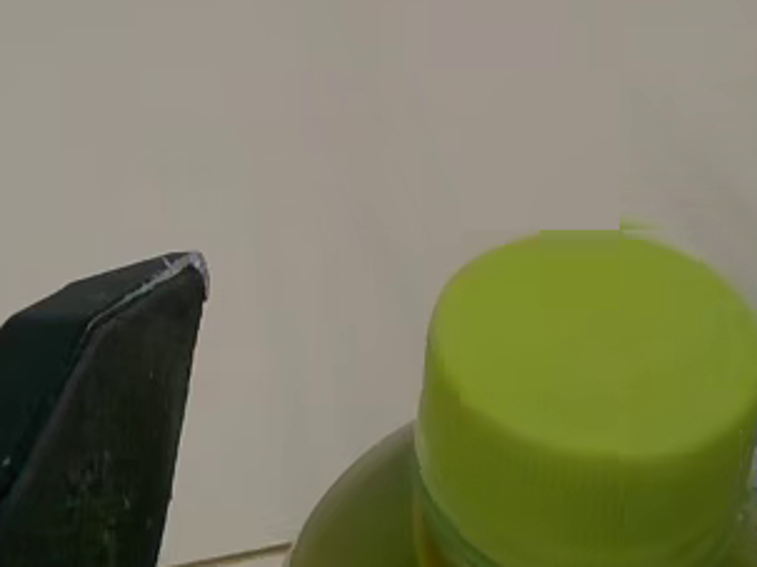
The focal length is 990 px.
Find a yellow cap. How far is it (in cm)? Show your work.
Location: (595, 363)
Endpoints: (427, 380), (752, 446)
Size in pixels = √((752 - 427)² + (446 - 380)²) = 332 px
Actual size ≈ 2.5 cm
Depth = focal length × actual size / size in pixels = 990 × 2.5 / 332 = 7.5 cm
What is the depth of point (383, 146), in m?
0.387
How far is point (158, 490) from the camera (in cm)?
8.5
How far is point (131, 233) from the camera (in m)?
0.337
